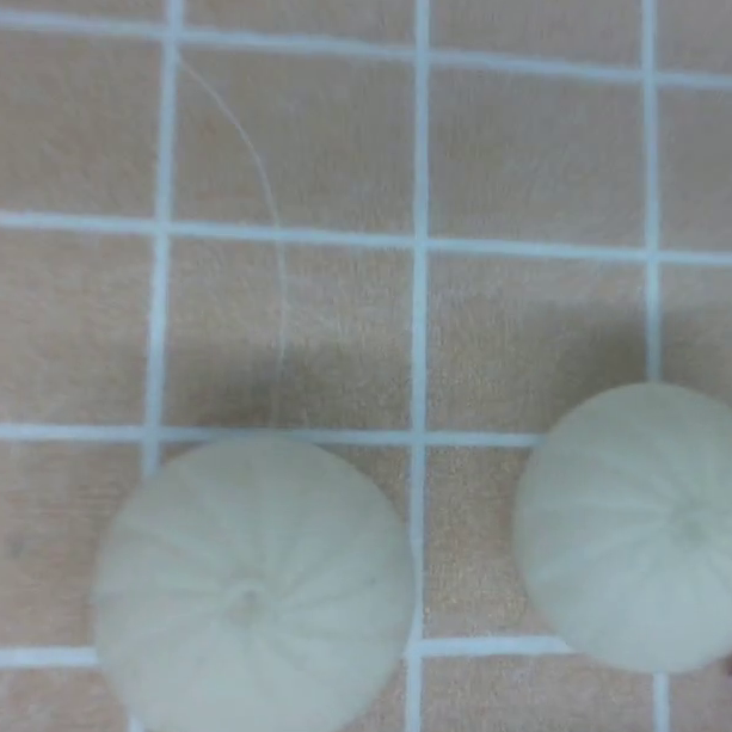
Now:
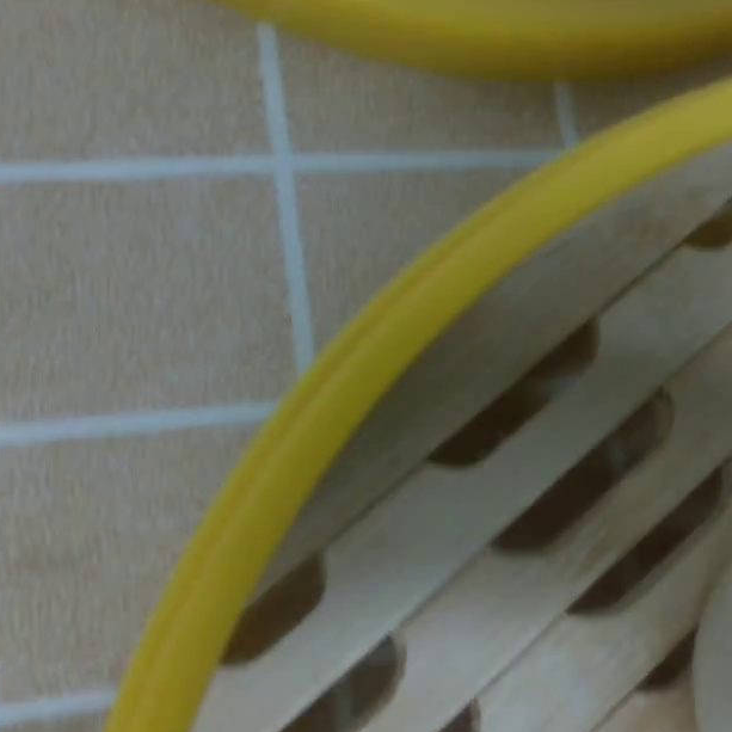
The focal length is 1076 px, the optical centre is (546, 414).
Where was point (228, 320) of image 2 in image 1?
out of view
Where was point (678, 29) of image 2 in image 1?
out of view
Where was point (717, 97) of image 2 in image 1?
out of view
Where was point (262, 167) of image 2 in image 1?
out of view
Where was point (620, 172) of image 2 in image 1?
out of view
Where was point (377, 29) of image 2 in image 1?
out of view
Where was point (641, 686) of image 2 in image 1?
out of view
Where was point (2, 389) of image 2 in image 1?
out of view
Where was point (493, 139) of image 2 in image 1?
out of view
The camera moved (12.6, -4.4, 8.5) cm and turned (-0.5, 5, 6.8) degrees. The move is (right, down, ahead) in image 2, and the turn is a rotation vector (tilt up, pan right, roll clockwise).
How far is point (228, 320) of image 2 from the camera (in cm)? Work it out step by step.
Match in image 1: out of view, so can't triangulate
Depth ~ 16.4 cm
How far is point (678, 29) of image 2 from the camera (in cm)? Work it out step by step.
Match in image 1: out of view, so can't triangulate
Depth ~ 17.5 cm
